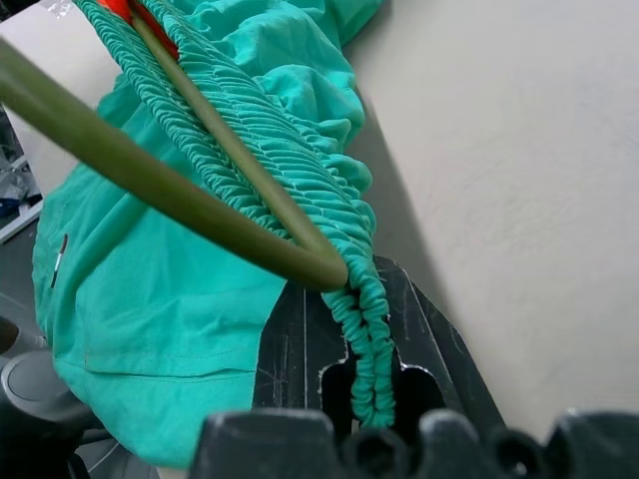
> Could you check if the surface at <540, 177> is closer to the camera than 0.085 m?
No.
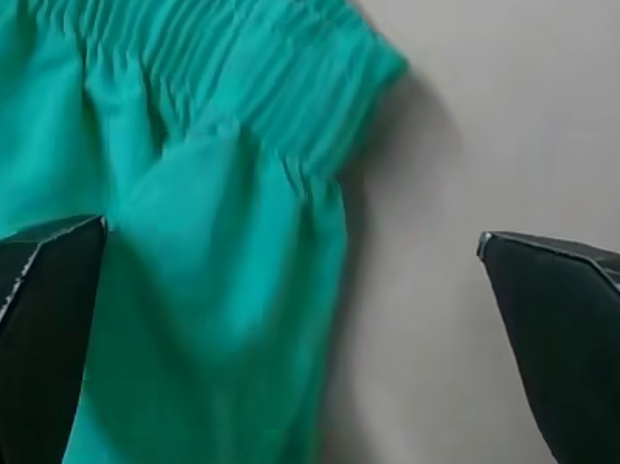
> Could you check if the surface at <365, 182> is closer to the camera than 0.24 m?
Yes.
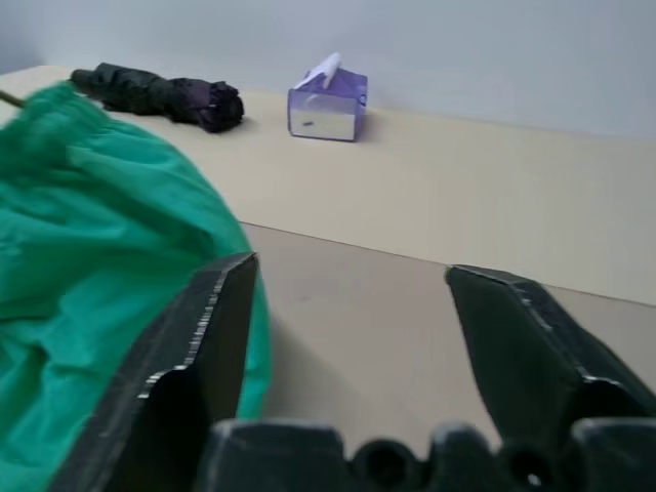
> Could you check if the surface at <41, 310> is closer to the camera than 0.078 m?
No.
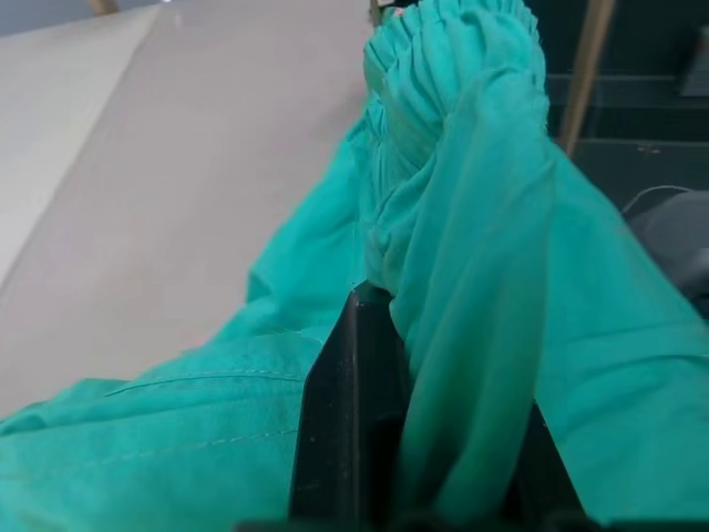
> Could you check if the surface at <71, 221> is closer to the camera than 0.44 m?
Yes.
